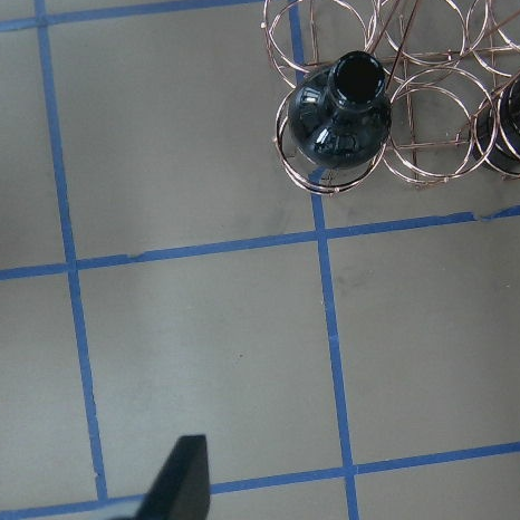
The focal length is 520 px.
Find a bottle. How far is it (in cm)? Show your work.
Location: (355, 135)
Edges: (320, 68), (367, 160)
Apparent span = sqrt((367 - 320)^2 + (160 - 68)^2) = 103 px
Real span ≈ 6.7 cm
Distance from the camera = focal length * real span / apparent span = 520 * 6.7 / 103 = 33.8 cm
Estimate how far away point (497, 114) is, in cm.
40.9
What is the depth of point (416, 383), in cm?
52.2
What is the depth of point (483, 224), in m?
0.519
